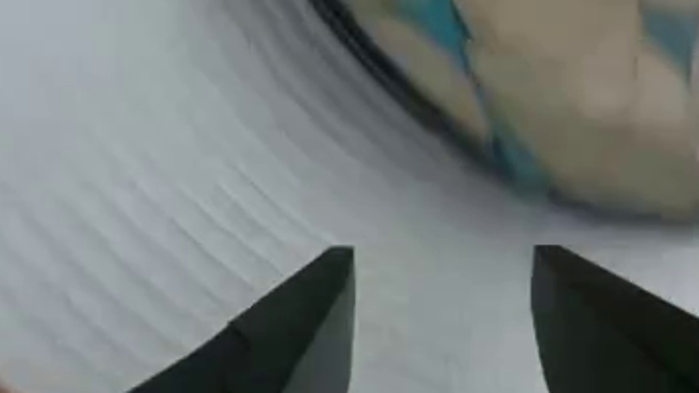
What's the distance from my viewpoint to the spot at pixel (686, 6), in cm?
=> 16.6 cm.
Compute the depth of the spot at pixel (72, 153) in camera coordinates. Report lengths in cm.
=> 12.4 cm.
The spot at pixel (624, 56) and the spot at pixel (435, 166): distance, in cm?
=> 6.1 cm.
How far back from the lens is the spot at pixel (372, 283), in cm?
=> 14.1 cm.
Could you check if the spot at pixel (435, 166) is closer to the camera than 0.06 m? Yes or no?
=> No.
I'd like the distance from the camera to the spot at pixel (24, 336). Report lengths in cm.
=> 12.1 cm.
